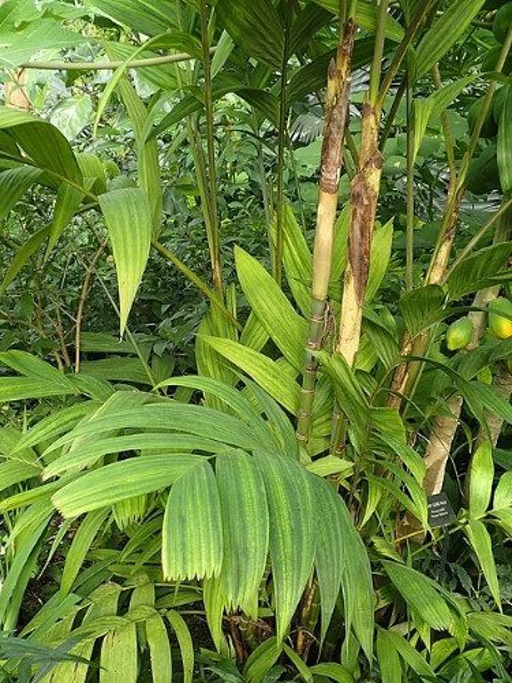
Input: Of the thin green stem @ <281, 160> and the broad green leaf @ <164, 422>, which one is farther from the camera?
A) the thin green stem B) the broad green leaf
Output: A) the thin green stem
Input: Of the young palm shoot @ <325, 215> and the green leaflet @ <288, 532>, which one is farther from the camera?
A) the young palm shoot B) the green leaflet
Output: A) the young palm shoot
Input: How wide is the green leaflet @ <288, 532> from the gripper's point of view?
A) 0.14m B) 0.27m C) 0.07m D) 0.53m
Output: C) 0.07m
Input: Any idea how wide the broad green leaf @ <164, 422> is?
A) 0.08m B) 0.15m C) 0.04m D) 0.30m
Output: A) 0.08m
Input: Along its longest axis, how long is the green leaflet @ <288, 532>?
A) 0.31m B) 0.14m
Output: A) 0.31m
